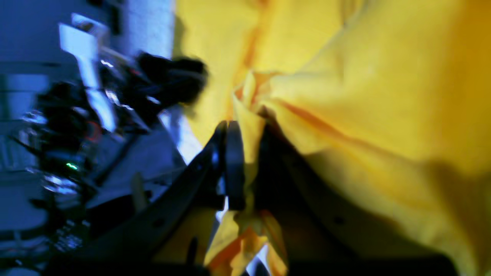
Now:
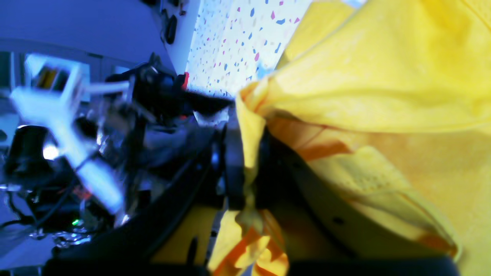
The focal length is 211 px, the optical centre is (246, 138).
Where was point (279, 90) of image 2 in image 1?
moved
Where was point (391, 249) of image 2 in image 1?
on the gripper
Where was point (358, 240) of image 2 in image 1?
on the gripper
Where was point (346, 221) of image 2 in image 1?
on the gripper
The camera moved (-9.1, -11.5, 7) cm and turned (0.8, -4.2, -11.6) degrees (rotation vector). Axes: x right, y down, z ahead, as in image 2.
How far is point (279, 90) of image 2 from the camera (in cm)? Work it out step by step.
Match in image 1: it moved, so can't triangulate
Depth by eye ≈ 11.3 cm
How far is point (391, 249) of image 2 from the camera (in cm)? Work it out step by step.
Match in image 1: it moves with the camera, so can't triangulate
Depth by eye ≈ 4.6 cm
